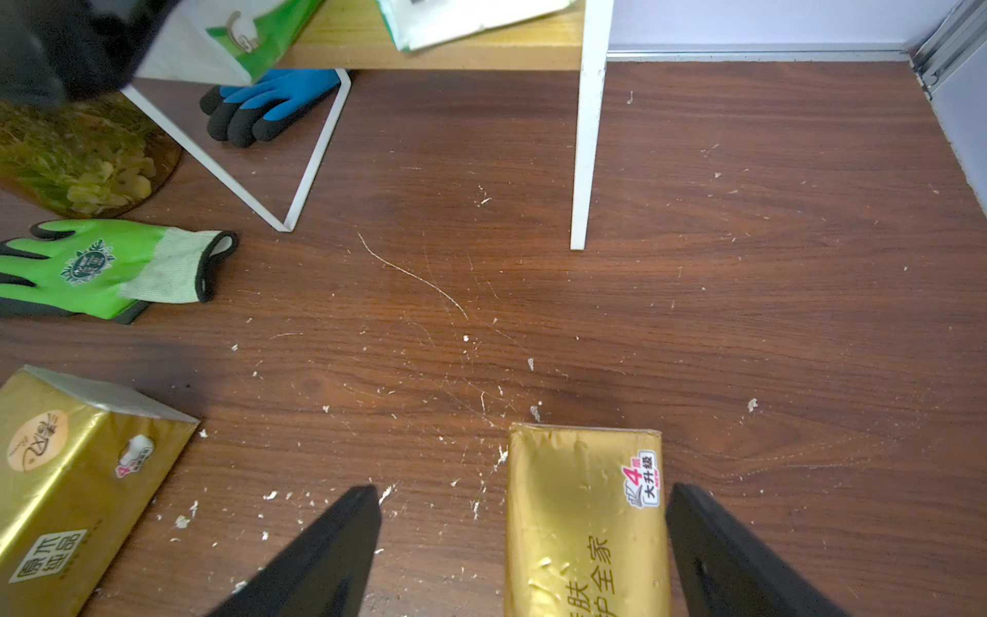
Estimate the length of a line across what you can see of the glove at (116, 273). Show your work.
True size: about 9.5 cm
Opposite edges: (113, 320), (120, 220)
Size in pixels = sqrt((120 - 113)^2 + (320 - 220)^2) = 100 px
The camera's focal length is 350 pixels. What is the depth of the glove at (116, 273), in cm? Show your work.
Distance from the camera = focal length * true size / size in pixels = 350 * 9.5 / 100 = 33.2 cm
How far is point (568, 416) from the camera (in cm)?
26.6
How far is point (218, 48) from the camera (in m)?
0.15
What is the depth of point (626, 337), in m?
0.29
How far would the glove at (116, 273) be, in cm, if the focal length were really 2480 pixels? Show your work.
Distance from the camera = focal length * true size / size in pixels = 2480 * 9.5 / 100 = 235.6 cm
